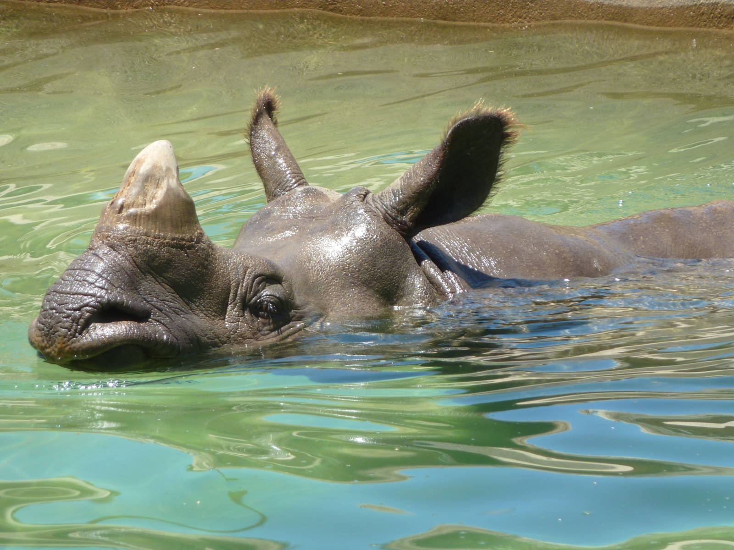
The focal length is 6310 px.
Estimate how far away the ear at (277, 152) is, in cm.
1010.0
